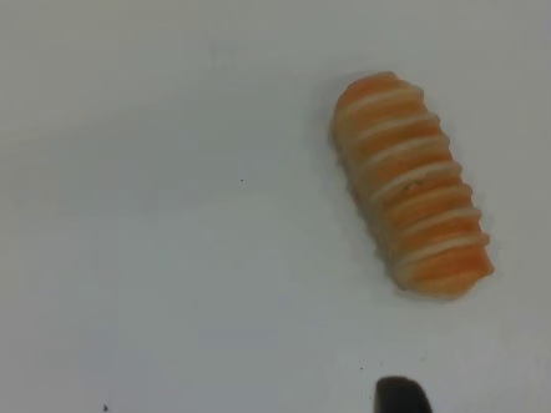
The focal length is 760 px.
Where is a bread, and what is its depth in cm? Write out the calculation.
Pixel: (414, 182)
Edge pixels: (359, 80), (459, 296)
Apparent size = √((459 - 359)² + (296 - 80)²) = 238 px
Actual size ≈ 14.7 cm
Distance = focal length × actual size / apparent size = 760 × 14.7 / 238 = 46.9 cm
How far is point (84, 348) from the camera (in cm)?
46.7
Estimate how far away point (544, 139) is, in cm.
50.6
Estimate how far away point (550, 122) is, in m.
0.509
